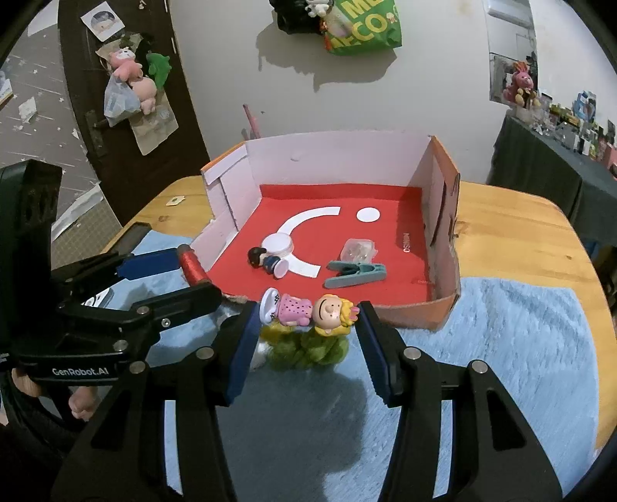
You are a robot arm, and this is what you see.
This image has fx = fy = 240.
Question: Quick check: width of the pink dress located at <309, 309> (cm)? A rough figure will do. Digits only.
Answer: 2

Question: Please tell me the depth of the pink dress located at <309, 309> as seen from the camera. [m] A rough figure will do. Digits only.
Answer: 0.12

